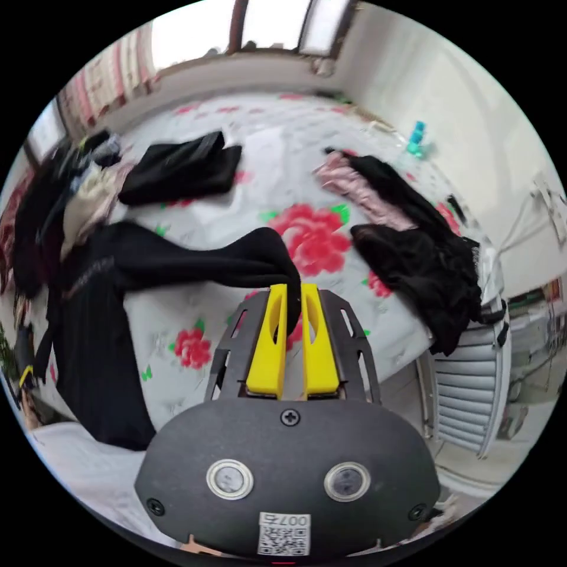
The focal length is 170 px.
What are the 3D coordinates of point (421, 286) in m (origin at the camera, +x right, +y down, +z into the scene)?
(0.356, -0.009, 0.346)

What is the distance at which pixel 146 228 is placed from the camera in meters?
0.391

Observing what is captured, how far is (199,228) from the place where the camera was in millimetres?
411

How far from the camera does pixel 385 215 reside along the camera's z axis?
0.429m

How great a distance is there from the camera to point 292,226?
0.425 metres

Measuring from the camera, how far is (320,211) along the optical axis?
442 millimetres

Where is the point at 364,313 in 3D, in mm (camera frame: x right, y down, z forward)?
(193, 59, 373)

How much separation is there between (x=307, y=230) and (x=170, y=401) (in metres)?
0.553

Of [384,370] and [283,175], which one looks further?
[283,175]

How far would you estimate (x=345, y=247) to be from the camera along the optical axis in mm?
415

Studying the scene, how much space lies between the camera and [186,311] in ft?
1.154

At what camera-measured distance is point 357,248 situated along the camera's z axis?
415 mm

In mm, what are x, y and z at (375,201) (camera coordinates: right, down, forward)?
(289, -279, 439)

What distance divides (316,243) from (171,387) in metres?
0.505

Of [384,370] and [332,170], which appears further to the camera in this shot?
[332,170]

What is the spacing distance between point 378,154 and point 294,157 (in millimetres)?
459

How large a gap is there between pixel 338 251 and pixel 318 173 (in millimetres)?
302

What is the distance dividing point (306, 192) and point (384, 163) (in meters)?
0.331

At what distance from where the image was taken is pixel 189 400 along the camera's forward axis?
0.959ft

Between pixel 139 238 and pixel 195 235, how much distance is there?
0.639ft
